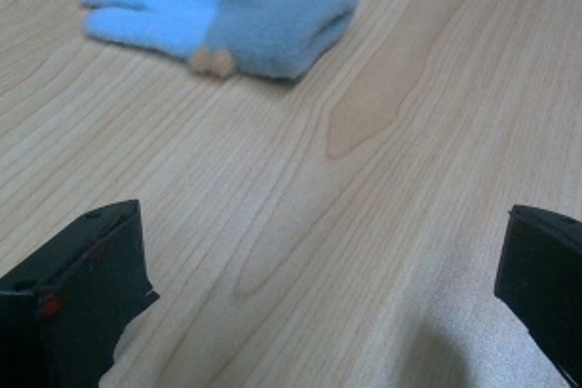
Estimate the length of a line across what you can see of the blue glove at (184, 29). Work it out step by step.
Physical size ~ 11.4 cm
Edges: (86, 29), (345, 29)
Apparent size = 345 - 86 = 259 px
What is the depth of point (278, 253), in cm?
12.3
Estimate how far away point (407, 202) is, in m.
0.134
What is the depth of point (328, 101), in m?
0.161
